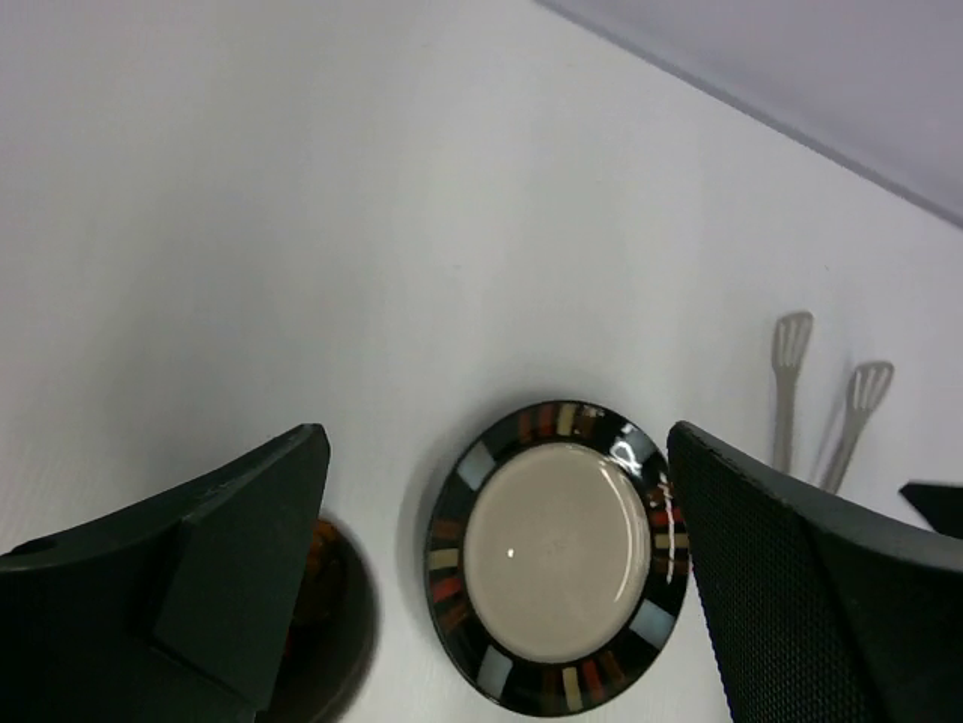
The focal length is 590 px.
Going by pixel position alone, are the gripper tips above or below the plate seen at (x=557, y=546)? Above
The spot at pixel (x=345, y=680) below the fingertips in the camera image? Yes
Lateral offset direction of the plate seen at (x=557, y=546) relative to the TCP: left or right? Right
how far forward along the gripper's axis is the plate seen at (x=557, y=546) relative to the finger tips 9.9 centimetres
